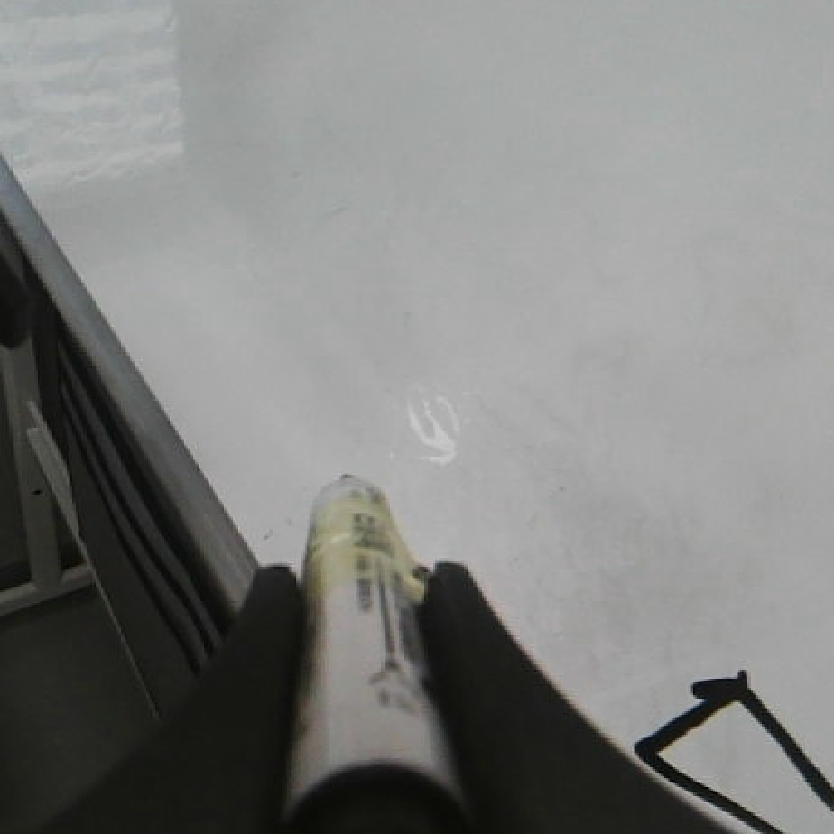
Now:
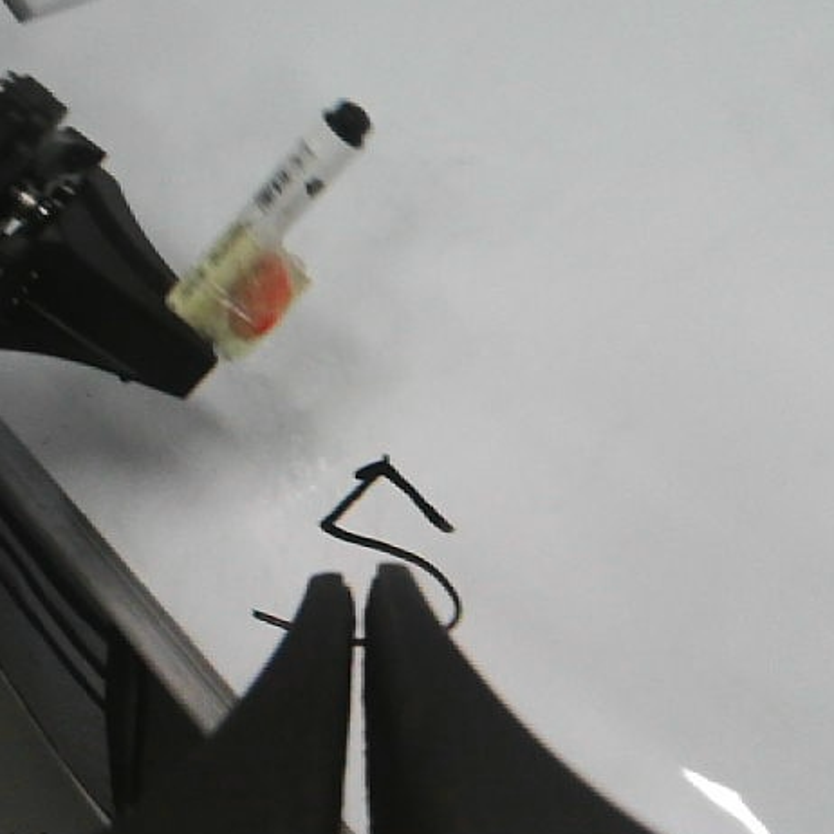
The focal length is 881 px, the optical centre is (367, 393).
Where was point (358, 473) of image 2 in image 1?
[697, 688]
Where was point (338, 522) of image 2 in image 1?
[663, 752]
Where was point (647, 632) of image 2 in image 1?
out of view
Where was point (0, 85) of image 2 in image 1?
moved
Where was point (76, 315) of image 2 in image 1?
moved
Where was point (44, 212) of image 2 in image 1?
moved
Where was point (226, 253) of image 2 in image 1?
moved
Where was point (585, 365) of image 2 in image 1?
out of view
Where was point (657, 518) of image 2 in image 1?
out of view
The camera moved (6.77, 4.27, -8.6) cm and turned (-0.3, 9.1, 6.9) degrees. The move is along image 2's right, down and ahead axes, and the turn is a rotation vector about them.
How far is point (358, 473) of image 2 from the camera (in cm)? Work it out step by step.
Match in image 1: (697, 688)
Lens distortion: small
Without the rotation = (697, 688) rotated by (0.3, -9.1, -6.9) degrees = (576, 638)
Parallax in x = 576 - 358 = 218 px
Pixels from centre = 576 - 367 = 209 px
Depth = (focal length · move right - pixels from centre · move ahead) / parallax = (881 · 6.77 - 209 · (-8.6)) / 218 = (5964.37 - (-1797.4)) / 218 = 7761.77 / 218 = 35.6 cm
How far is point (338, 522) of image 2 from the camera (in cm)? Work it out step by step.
Match in image 1: (663, 752)
Lens distortion: small
Without the rotation = (663, 752) rotated by (0.3, -9.1, -6.9) degrees = (552, 703)
Parallax in x = 552 - 338 = 214 px
Pixels from centre = 552 - 367 = 185 px
Depth = (focal length · move right - pixels from centre · move ahead) / parallax = (881 · 6.77 - 185 · (-8.6)) / 214 = (5964.37 - (-1591)) / 214 = 7555.37 / 214 = 35.3 cm
